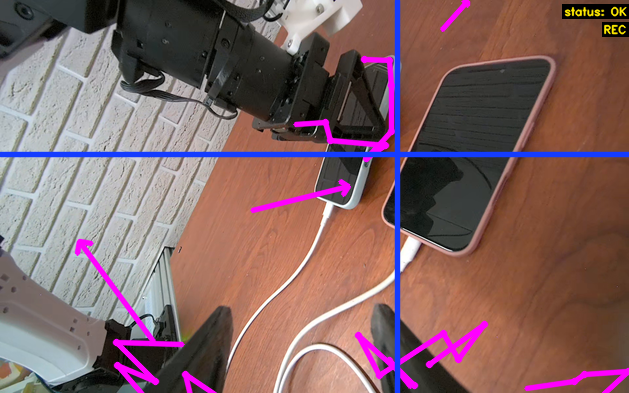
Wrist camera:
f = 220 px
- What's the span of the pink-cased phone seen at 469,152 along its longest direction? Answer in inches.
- Probably 6.0 inches.
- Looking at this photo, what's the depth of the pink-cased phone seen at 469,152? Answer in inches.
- Depth: 6.7 inches.
